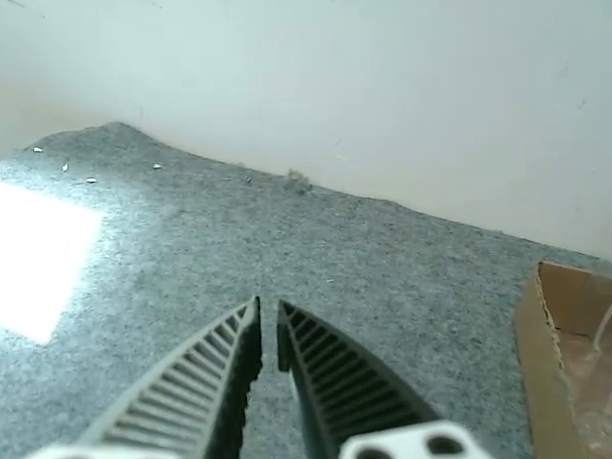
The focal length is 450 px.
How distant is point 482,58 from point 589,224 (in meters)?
0.214

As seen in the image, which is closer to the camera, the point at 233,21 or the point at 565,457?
the point at 565,457

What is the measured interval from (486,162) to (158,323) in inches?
14.35

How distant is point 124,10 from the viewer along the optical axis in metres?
0.533

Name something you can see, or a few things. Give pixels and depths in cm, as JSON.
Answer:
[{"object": "white wall", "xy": [391, 92], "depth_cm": 47.6}]

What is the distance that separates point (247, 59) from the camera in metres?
0.504

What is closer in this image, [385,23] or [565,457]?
[565,457]

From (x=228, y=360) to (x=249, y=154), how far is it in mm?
498

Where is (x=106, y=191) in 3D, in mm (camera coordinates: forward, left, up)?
(489, 213, 41)

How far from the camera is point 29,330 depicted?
0.339 m

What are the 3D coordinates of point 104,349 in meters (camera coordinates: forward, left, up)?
(0.334, 0.147, -0.088)

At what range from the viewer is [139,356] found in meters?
0.332

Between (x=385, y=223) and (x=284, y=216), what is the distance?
4.34 inches

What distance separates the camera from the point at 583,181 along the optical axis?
467 millimetres

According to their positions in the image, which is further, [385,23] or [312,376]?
[385,23]

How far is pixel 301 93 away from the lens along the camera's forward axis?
508 millimetres

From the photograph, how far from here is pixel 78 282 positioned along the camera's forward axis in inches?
15.11

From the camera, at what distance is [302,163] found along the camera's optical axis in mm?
561
